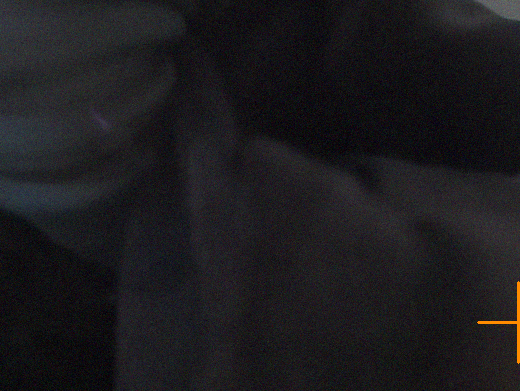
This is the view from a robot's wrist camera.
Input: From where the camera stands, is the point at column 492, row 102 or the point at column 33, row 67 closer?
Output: The point at column 33, row 67
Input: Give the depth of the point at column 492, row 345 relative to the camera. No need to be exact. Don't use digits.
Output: Three centimetres
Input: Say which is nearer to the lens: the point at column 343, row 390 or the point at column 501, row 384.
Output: The point at column 501, row 384
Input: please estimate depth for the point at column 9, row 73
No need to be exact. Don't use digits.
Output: Four centimetres
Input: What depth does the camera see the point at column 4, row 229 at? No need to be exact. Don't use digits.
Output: Eight centimetres
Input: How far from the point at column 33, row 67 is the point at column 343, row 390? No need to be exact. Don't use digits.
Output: Seven centimetres
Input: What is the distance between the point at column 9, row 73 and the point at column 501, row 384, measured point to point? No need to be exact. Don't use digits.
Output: Six centimetres
